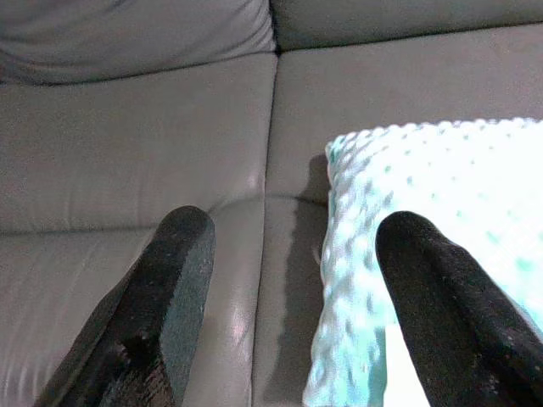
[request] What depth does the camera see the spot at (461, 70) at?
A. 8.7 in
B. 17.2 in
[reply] B
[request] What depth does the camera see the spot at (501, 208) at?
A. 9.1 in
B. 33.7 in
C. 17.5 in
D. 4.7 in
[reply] A
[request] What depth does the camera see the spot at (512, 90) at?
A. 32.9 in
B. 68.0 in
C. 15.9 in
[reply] C
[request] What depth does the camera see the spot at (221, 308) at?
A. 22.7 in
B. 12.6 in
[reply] B
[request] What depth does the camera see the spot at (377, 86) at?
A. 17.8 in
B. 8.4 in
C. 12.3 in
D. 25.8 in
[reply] A
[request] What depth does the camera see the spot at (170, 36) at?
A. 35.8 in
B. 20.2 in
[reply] B
